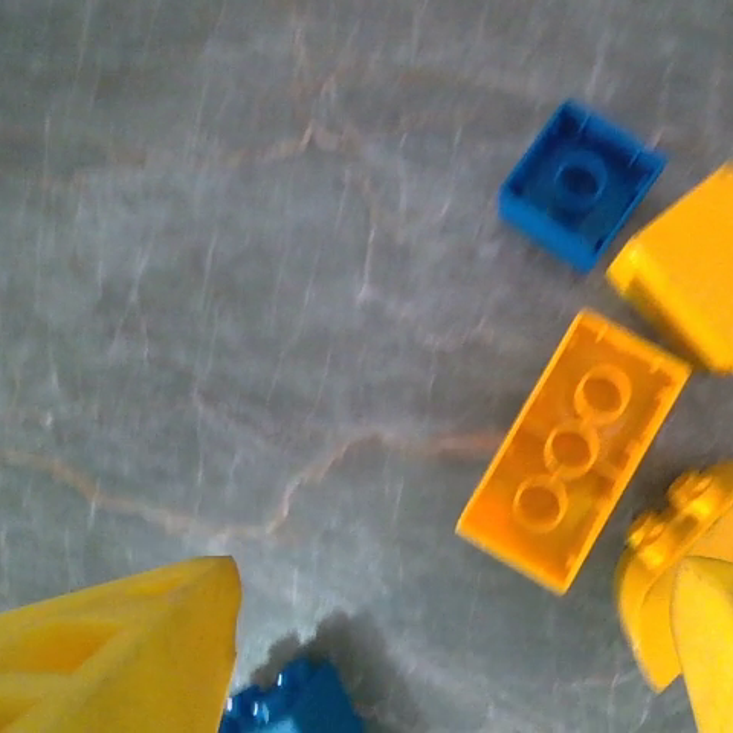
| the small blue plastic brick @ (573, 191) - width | 0.03 m |
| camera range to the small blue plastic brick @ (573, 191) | 0.16 m |
